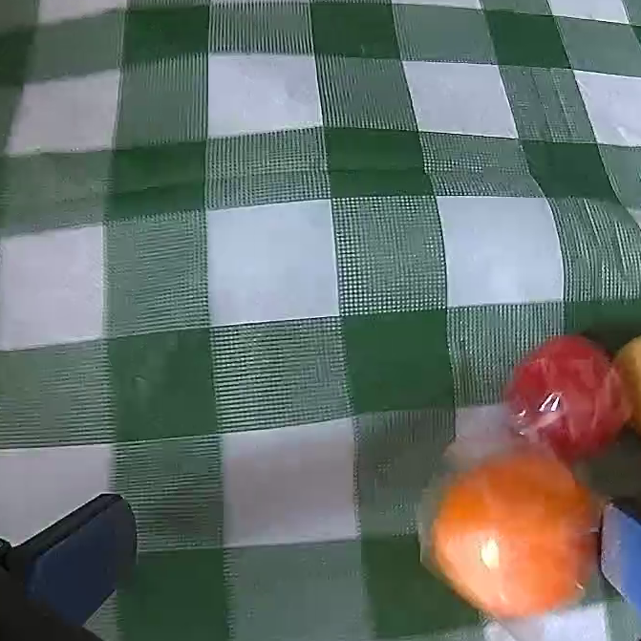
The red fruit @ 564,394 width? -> The red fruit @ 564,394: about 3 centimetres.
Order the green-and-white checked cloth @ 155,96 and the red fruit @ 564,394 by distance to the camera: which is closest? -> the red fruit
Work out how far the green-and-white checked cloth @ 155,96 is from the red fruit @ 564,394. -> My estimate is 14 centimetres.
